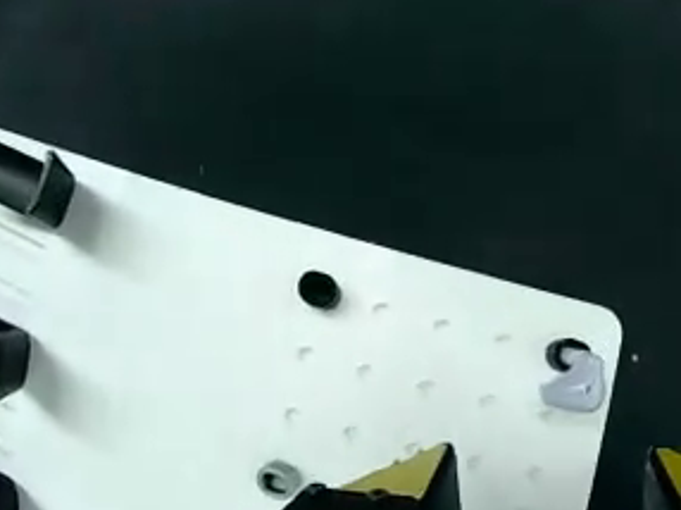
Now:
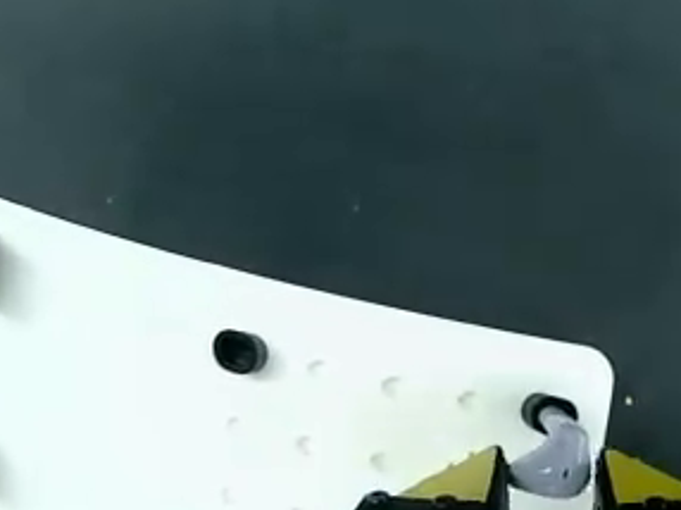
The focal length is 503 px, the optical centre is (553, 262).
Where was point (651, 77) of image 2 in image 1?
[661, 94]
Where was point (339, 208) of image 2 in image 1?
[404, 186]
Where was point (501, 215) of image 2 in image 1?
[534, 199]
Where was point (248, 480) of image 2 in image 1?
[312, 401]
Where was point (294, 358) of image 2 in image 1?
[362, 300]
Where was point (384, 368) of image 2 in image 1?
[437, 312]
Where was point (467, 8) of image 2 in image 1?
[511, 31]
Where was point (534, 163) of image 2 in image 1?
[562, 159]
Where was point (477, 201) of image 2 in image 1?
[515, 187]
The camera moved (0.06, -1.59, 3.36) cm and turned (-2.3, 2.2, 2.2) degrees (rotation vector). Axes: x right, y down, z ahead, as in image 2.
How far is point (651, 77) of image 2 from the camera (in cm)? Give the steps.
Same point in image 1: (661, 94)
Lens distortion: too large to triangulate
Depth by eye ≈ 17.4 cm
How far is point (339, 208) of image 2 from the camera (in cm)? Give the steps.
Same point in image 1: (404, 186)
Lens distortion: too large to triangulate
Depth by eye ≈ 13.2 cm
